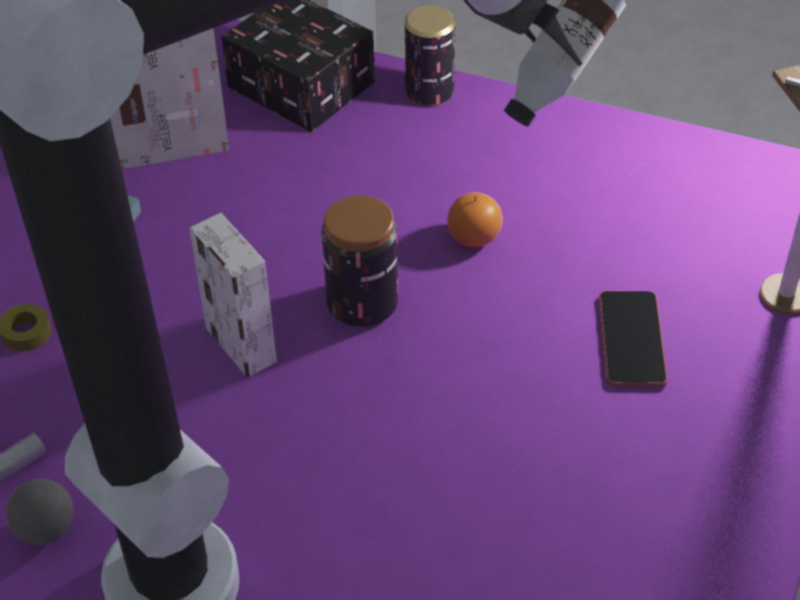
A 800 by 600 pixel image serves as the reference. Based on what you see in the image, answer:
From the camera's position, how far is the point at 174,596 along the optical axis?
1409 mm

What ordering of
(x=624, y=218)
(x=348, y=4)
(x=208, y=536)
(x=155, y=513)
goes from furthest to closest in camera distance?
1. (x=348, y=4)
2. (x=624, y=218)
3. (x=208, y=536)
4. (x=155, y=513)

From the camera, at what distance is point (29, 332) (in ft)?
5.47

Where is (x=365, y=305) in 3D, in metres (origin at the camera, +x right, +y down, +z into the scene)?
(-0.039, 0.006, 1.660)

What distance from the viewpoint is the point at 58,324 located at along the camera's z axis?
44.44 inches

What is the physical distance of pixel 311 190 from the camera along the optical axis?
184.9cm

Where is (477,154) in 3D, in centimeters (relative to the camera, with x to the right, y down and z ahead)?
(10.0, -18.8, 189.1)

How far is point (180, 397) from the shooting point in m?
1.63

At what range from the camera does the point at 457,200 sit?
5.763ft

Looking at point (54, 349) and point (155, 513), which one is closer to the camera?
point (155, 513)

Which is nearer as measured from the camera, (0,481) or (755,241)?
(0,481)

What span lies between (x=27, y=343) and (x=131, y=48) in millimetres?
792

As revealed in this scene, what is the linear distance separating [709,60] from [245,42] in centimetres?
176.8

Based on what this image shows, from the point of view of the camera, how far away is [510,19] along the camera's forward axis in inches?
52.10

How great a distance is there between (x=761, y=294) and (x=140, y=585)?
31.16 inches

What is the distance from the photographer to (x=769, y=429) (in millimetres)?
1588

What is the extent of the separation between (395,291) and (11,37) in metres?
0.84
